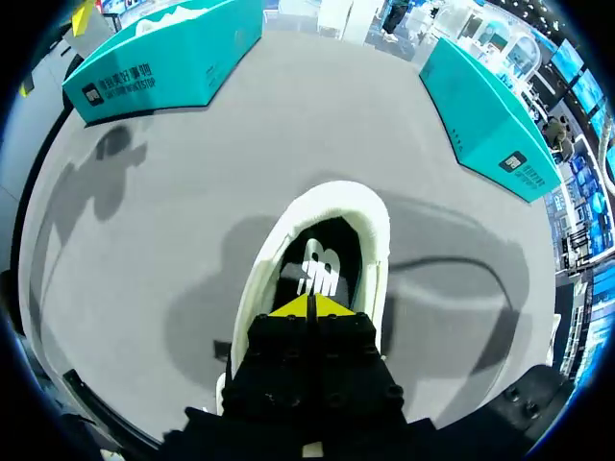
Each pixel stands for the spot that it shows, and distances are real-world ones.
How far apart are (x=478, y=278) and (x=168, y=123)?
501mm

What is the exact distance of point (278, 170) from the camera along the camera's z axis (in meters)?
0.215

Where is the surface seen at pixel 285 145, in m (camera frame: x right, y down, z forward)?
(-0.031, -0.090, 0.227)

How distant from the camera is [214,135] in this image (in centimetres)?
21.9

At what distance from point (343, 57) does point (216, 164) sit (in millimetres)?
359

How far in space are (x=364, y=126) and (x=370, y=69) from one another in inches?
7.87

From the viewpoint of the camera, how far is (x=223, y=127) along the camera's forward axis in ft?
0.736

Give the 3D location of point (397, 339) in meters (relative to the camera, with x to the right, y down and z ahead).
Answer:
(0.091, 0.125, 0.176)

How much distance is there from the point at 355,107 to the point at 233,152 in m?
0.191

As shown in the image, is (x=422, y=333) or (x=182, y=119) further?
(x=182, y=119)

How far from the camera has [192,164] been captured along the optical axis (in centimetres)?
20.2

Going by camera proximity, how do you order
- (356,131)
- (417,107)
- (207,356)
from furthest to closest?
(417,107) > (356,131) > (207,356)

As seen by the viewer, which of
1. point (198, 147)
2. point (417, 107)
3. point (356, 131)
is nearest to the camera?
point (198, 147)

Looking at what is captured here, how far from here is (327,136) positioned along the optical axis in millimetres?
241

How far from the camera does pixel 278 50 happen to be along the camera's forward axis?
307mm

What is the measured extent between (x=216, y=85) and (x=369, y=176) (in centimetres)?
26.1

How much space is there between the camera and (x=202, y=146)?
21.2cm

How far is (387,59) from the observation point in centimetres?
36.8

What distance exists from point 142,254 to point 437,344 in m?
0.353

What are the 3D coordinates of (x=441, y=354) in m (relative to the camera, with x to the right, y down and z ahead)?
(0.161, 0.165, 0.173)

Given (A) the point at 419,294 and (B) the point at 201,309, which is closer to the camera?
(B) the point at 201,309

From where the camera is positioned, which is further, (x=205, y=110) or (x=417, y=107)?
(x=417, y=107)

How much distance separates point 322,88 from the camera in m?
0.274
